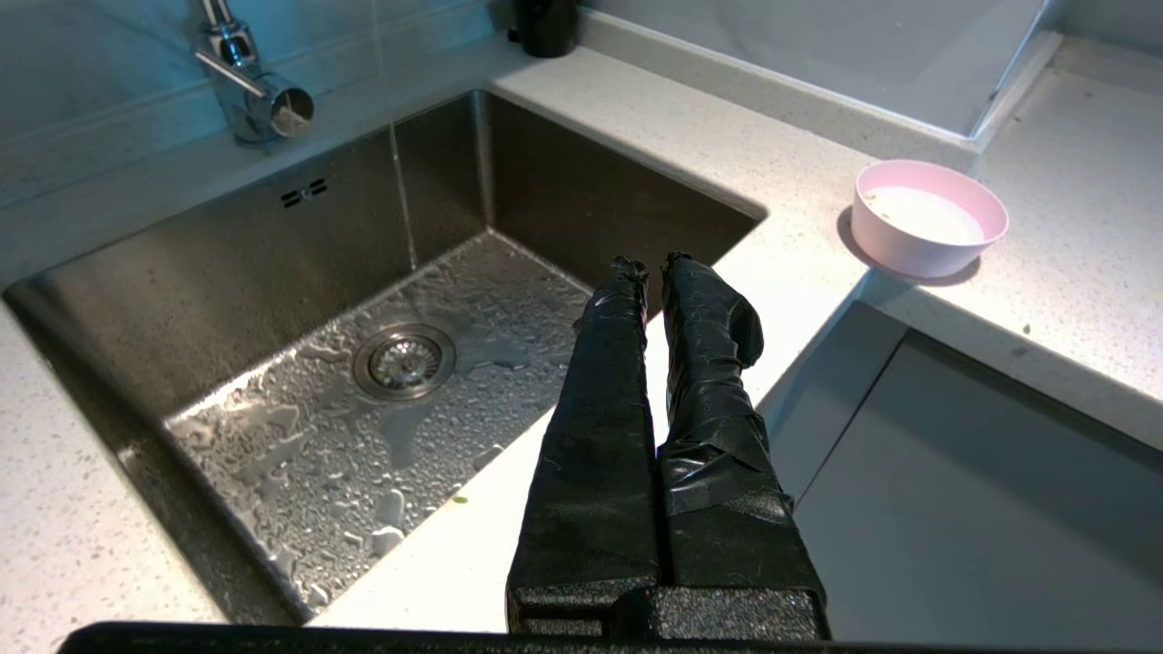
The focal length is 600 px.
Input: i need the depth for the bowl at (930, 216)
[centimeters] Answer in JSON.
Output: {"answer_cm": 51}
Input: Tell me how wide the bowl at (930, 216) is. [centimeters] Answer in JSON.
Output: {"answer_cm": 12}
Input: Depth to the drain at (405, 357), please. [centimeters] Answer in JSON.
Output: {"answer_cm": 68}
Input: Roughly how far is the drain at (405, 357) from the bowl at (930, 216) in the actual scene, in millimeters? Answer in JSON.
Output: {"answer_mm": 547}
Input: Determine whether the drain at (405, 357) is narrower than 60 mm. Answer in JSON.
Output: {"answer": false}
